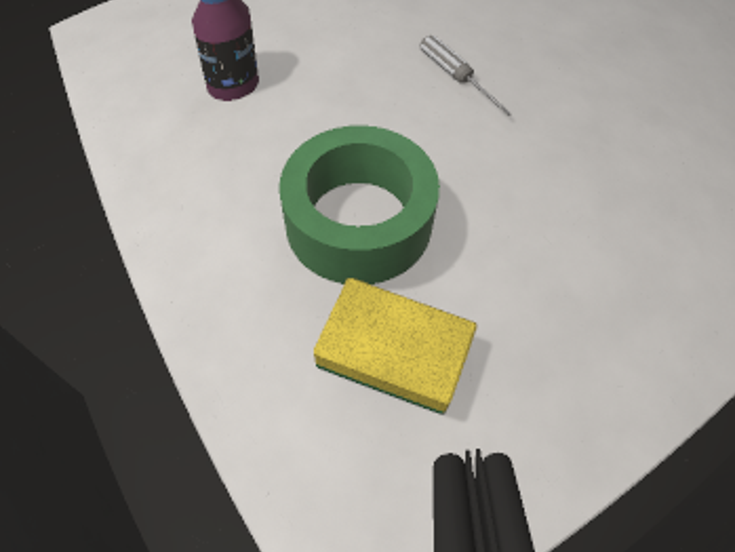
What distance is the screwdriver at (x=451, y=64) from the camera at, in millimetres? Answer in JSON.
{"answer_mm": 526}
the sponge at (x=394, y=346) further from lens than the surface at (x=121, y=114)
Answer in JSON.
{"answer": false}
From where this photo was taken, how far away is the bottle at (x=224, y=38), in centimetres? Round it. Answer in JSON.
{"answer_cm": 46}
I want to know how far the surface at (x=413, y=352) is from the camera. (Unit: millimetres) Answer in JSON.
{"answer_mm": 368}
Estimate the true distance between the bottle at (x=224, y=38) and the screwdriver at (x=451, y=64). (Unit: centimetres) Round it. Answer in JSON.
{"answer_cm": 21}
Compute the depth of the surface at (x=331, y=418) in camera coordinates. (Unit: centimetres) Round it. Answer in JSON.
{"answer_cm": 37}
